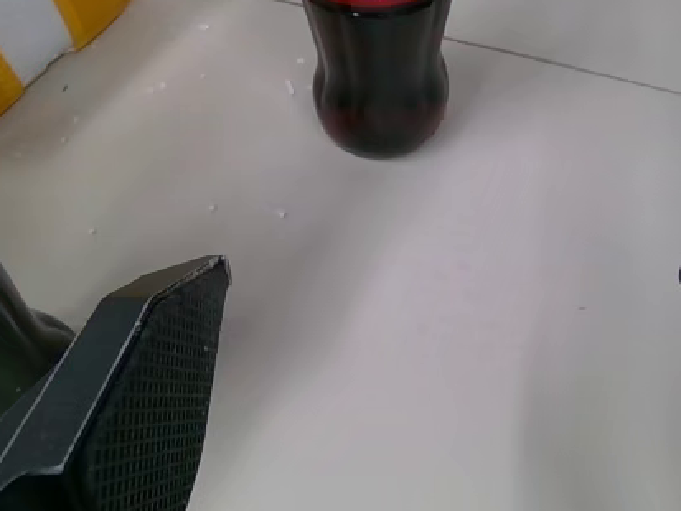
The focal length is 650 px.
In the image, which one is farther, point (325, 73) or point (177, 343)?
point (325, 73)

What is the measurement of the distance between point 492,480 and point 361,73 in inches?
5.79

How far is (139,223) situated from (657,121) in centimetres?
22.9

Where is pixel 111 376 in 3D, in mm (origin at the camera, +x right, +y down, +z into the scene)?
(-22, 12, 65)

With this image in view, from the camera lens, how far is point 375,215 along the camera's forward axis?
265 millimetres

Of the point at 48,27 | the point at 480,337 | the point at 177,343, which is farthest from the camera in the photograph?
the point at 48,27

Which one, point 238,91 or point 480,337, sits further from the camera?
point 238,91

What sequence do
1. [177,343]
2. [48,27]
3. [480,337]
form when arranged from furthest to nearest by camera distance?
[48,27] > [480,337] > [177,343]

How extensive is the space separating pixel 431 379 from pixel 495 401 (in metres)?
0.02

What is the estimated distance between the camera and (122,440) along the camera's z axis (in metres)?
0.07

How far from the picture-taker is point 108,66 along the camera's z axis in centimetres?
32.3

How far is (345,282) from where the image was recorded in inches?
9.82

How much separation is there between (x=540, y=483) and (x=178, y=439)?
0.519ft

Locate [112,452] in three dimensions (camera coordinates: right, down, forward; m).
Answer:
(-0.022, 0.019, 0.063)

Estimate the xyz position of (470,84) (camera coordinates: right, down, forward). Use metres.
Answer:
(0.061, -0.080, 0.301)

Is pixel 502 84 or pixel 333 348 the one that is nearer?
pixel 333 348

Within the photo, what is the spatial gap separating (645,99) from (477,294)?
0.435ft

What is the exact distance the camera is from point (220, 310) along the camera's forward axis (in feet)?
0.32

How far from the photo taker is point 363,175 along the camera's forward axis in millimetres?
277

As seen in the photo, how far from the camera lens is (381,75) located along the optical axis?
238 millimetres

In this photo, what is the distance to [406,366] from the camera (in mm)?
230

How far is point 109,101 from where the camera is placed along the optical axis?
31.0 cm

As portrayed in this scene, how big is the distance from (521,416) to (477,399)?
1.5 cm
